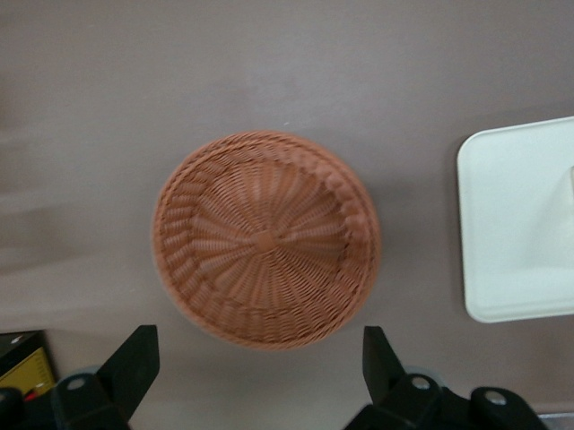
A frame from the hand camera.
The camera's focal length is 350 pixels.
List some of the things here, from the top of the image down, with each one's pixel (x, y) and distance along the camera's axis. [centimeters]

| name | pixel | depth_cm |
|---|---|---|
| white plastic tray | [517, 191] | 45.0 |
| brown wicker basket | [263, 239] | 48.4 |
| black and yellow box | [26, 365] | 52.7 |

